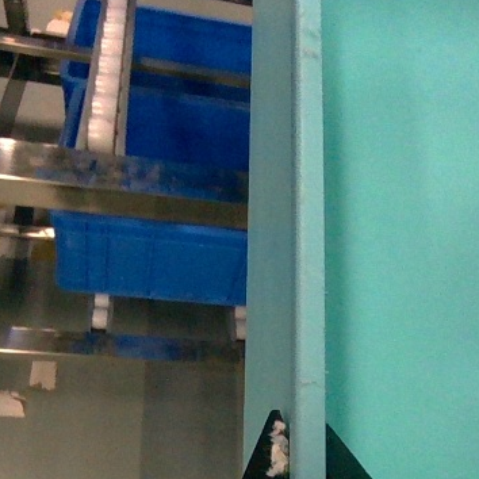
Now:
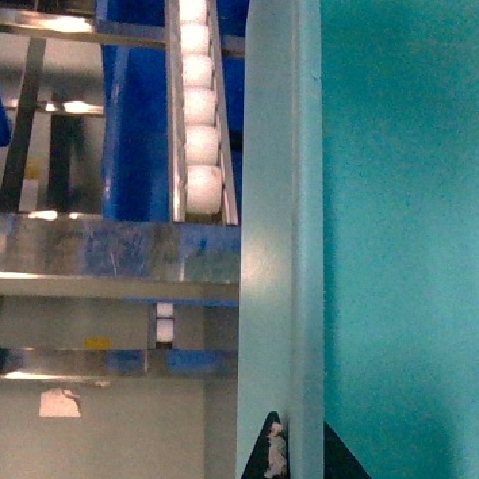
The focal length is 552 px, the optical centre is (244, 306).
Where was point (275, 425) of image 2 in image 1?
on the gripper
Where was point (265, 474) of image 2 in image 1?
on the gripper
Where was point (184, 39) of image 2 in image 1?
[88, 124]
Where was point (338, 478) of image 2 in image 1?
on the gripper
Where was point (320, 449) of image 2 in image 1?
on the gripper
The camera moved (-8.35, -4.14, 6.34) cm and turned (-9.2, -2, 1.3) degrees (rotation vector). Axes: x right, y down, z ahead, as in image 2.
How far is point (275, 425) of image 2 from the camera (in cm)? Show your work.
In image 1: it moves with the camera, so can't triangulate
Estimated depth: about 8.4 cm
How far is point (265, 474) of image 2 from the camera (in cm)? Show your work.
In image 1: it moves with the camera, so can't triangulate
Estimated depth: about 7.6 cm
